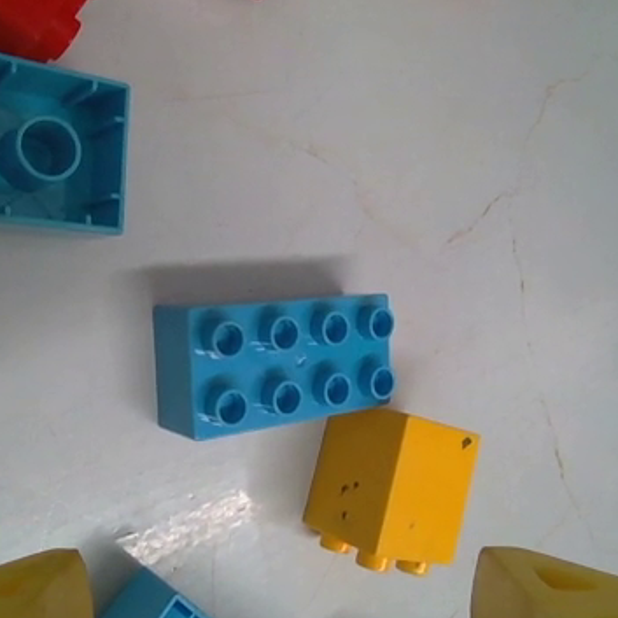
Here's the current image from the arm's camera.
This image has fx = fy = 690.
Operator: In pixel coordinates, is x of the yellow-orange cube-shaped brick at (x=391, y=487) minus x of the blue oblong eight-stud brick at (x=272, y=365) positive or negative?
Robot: positive
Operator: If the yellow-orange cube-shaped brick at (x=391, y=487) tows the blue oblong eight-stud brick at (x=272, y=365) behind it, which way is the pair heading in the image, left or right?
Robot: right
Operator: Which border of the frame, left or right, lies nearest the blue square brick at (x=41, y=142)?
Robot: left
